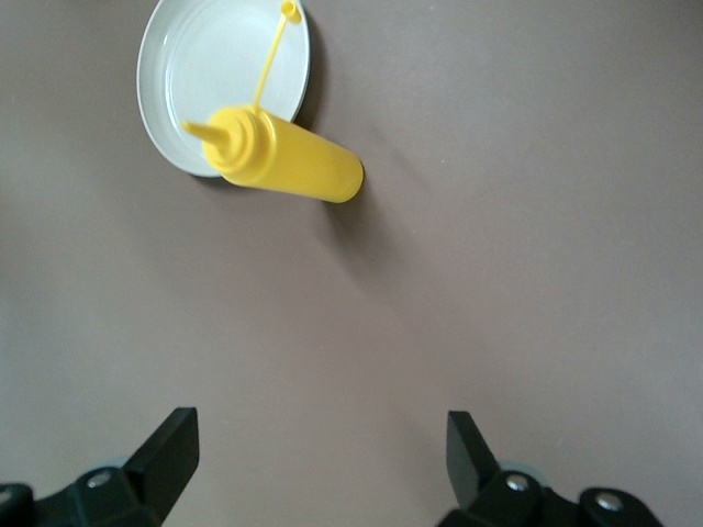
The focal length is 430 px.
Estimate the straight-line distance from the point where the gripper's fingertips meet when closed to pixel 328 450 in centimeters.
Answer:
24.3

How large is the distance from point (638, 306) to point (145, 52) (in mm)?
488

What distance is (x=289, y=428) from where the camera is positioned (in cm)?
39.7

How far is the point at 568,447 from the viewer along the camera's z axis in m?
0.308

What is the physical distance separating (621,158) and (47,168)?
0.609 meters

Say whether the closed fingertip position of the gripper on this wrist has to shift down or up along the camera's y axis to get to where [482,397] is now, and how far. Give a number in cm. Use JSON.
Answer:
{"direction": "down", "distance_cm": 4.3}

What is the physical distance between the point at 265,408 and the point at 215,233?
17.9 cm

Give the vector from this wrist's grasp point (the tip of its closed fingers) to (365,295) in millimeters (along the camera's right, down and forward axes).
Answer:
(20, -34, 199)

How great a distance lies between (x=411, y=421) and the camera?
1.151 ft

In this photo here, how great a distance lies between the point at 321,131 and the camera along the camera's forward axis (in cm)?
37.5

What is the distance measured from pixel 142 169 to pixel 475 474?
46.4 centimetres

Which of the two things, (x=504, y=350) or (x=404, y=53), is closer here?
(x=504, y=350)

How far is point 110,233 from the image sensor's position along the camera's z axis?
1.582 feet

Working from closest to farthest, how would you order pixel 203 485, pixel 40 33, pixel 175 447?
pixel 175 447
pixel 203 485
pixel 40 33

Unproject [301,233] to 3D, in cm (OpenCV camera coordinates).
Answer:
(-4.8, -2.9, 38.5)

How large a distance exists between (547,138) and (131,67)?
43.3 cm

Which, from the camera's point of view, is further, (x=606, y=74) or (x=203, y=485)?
(x=203, y=485)

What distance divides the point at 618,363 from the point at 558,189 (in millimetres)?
130

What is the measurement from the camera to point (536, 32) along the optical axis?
306mm

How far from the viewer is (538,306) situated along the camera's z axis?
0.312m

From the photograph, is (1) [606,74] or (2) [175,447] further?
(1) [606,74]

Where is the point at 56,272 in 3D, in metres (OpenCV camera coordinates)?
(-0.368, 0.009, 0.520)

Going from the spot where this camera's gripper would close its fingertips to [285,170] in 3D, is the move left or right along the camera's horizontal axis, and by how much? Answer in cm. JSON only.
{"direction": "left", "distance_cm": 3.1}

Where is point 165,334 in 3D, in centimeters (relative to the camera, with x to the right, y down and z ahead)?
(-20.3, 7.4, 45.5)

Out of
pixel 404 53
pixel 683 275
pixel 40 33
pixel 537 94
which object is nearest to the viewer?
pixel 683 275

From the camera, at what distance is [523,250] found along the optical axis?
31.5cm

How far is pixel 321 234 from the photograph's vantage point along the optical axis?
377 millimetres
